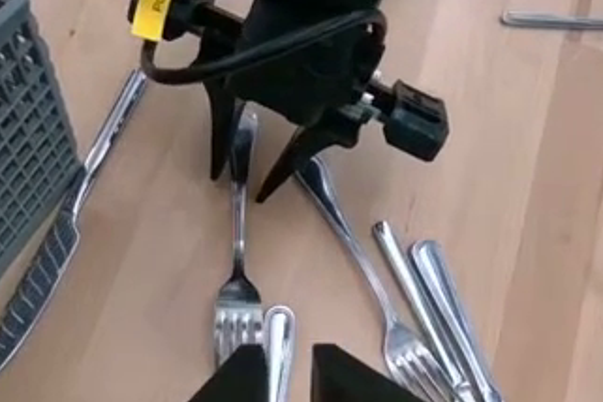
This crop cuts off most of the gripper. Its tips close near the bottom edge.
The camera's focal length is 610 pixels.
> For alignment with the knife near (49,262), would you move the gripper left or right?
Left!
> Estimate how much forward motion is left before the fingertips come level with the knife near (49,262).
Around 25.0 centimetres forward.
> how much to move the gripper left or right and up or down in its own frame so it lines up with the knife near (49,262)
You'd move 11.9 centimetres left and 6.7 centimetres down.
